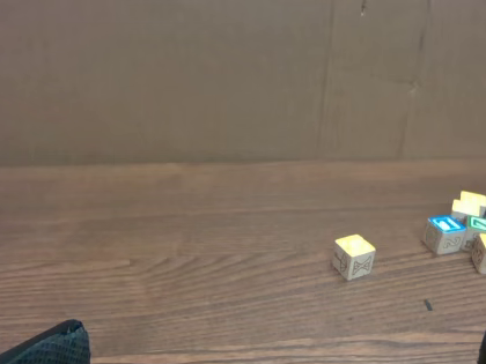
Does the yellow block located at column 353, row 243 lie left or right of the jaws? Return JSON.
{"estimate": "right"}
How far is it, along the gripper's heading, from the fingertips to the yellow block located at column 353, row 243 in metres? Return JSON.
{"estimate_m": 0.252}
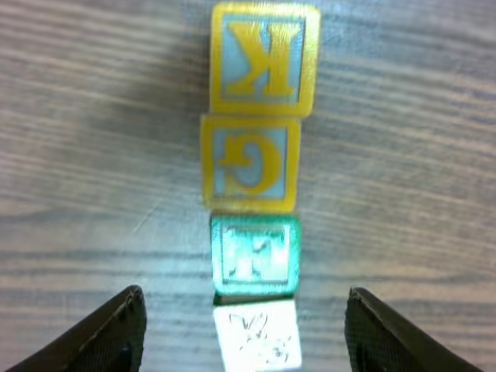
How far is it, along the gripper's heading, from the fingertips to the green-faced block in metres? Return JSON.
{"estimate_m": 0.021}
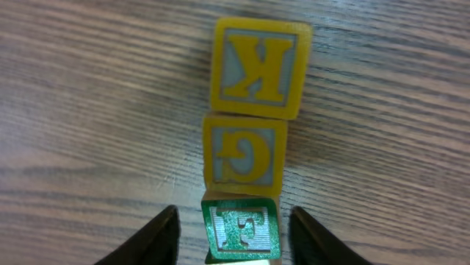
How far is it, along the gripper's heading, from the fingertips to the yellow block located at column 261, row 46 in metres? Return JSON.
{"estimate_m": 0.007}
